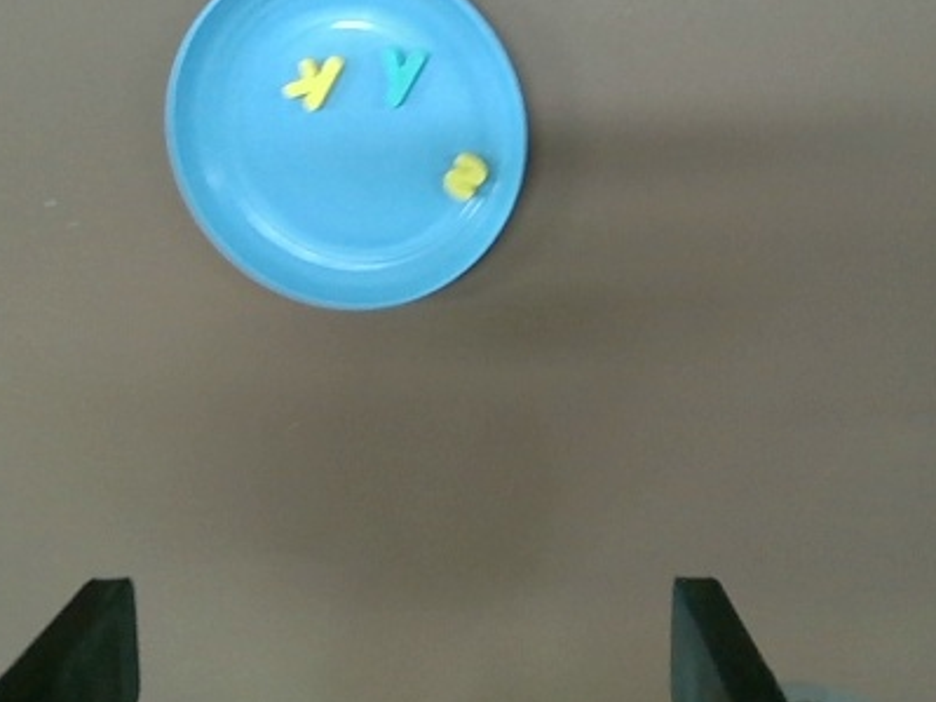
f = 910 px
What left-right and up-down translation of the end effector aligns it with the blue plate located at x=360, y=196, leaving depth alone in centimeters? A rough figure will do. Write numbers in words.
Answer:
Left five centimetres / up six centimetres
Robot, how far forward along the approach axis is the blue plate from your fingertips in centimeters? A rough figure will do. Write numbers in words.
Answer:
Thirty-six centimetres
